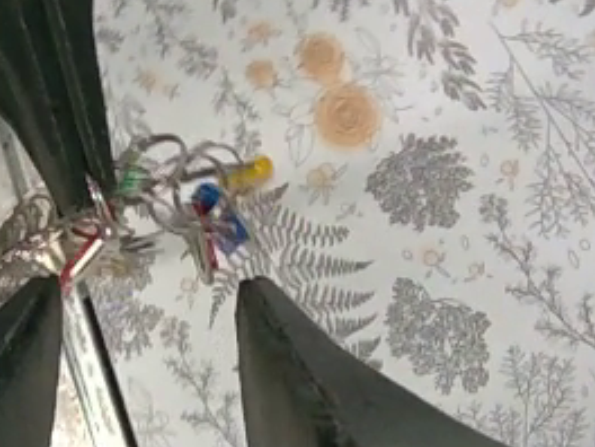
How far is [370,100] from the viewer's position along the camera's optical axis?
55.1 centimetres

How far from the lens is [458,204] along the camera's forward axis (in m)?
0.55

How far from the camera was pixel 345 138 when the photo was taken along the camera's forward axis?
54.5cm

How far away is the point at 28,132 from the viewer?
20.3cm

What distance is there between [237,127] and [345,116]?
66mm

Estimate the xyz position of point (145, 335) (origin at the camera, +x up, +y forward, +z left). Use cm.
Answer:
(-6.5, 51.4, 8.9)

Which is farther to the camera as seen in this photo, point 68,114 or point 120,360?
point 120,360

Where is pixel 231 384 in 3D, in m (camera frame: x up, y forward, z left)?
(-0.093, 0.515, 0.039)

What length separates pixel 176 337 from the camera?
1.692 feet

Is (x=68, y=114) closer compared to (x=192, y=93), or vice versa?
(x=68, y=114)

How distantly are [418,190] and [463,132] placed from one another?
1.82 inches

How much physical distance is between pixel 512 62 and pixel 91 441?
34.1 centimetres

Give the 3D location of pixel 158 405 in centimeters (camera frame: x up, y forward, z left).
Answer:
(-10.4, 50.9, 8.0)

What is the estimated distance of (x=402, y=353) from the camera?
0.53 m

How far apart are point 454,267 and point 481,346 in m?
0.05

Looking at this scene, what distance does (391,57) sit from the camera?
557 millimetres

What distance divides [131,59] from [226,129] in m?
0.07

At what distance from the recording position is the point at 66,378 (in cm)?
50.5

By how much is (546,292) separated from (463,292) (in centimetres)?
4.8

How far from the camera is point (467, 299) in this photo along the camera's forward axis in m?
0.54
